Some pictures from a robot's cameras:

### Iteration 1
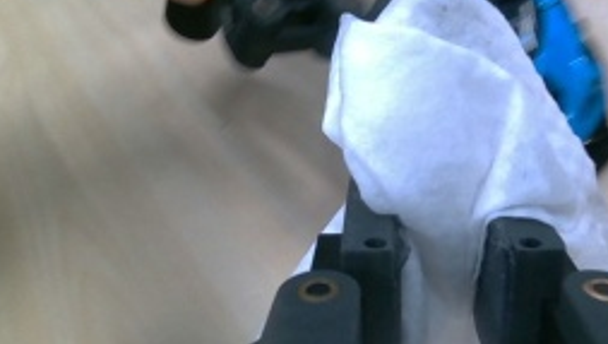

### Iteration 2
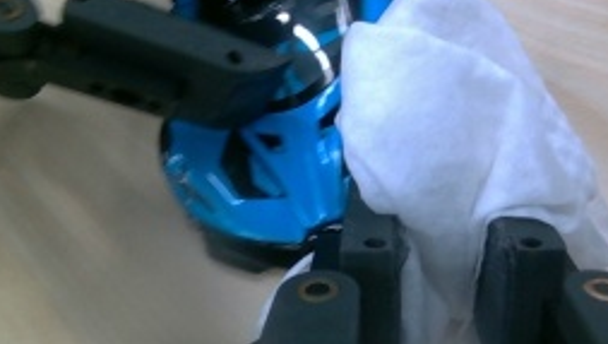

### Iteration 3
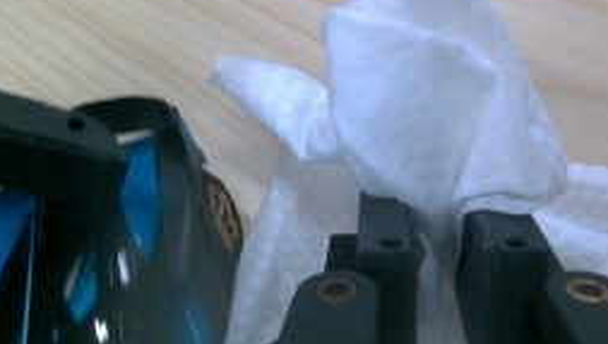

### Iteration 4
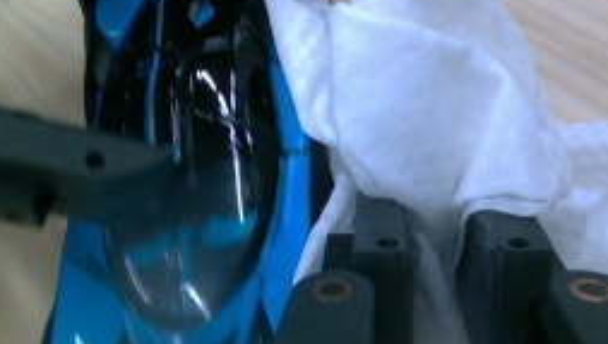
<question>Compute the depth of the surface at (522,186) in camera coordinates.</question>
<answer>~6.6 centimetres.</answer>
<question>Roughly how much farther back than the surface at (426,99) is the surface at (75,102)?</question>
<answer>~12.1 centimetres.</answer>
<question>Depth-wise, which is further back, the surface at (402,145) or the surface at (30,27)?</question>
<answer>The surface at (30,27).</answer>
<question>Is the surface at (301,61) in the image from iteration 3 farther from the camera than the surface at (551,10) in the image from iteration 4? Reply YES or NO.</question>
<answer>YES.</answer>
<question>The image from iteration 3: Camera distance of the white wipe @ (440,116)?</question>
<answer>~7.0 centimetres.</answer>
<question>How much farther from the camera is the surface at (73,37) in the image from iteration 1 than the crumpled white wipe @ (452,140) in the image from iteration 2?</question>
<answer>28.0 centimetres.</answer>
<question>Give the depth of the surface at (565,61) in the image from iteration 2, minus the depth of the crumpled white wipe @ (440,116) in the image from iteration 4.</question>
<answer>5.6 centimetres.</answer>
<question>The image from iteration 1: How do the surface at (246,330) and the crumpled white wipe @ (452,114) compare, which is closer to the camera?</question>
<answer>The crumpled white wipe @ (452,114).</answer>
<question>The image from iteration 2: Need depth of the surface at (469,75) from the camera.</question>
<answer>~8.3 centimetres.</answer>
